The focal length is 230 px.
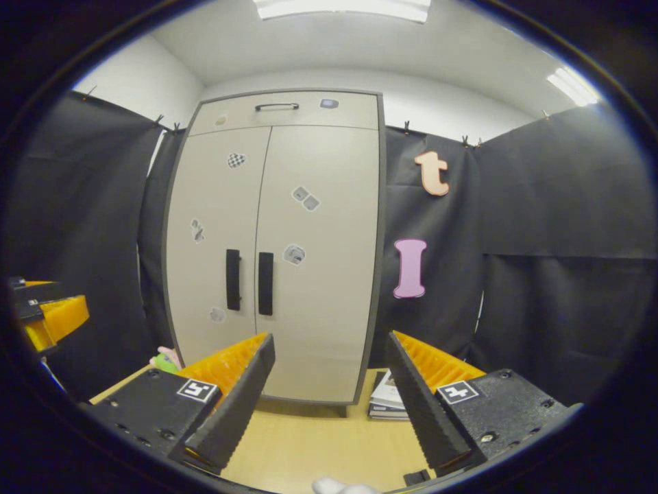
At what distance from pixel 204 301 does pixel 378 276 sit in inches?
16.12

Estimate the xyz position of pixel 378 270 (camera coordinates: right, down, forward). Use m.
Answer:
(0.102, 0.055, 0.444)

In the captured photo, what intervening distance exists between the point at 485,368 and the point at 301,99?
146.6 cm

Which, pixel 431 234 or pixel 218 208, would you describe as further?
pixel 431 234

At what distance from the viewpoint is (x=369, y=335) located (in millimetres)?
448

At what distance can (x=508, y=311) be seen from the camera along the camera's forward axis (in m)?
0.72

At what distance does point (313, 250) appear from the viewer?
448 millimetres

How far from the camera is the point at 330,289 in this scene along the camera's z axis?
1.472 feet

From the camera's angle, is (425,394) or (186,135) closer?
(425,394)

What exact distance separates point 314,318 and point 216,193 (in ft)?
1.29

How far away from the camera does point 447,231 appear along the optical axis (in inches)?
37.36

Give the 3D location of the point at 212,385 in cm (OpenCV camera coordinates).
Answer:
(-5.0, 6.7, 6.7)

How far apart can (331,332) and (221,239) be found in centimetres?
33.8

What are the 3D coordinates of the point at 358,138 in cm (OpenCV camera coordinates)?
(6.7, -28.2, 44.7)

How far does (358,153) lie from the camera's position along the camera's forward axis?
44.6 cm

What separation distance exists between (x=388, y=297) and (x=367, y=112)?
830 mm

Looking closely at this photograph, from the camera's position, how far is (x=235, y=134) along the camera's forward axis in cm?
45.2

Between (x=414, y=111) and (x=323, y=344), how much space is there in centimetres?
146.9

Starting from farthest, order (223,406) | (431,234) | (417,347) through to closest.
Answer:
(431,234), (417,347), (223,406)

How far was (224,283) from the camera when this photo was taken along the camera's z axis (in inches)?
17.73

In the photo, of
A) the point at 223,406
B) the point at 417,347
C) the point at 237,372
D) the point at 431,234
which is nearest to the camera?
the point at 223,406

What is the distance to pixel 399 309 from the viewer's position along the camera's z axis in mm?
951

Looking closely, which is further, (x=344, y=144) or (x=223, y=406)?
(x=344, y=144)
